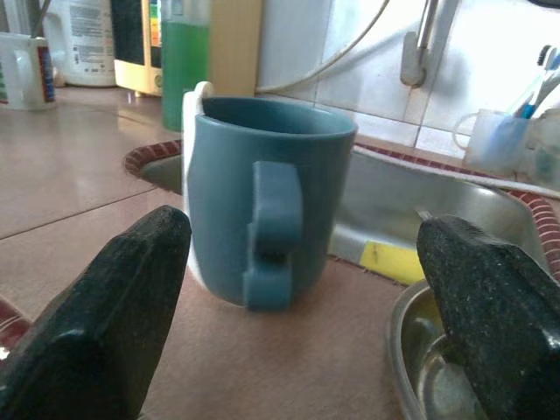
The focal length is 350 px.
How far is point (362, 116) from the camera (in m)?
0.61
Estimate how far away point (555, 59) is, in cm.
39.6
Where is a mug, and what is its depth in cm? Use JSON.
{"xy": [265, 164], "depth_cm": 12.8}
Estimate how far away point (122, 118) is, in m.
0.51
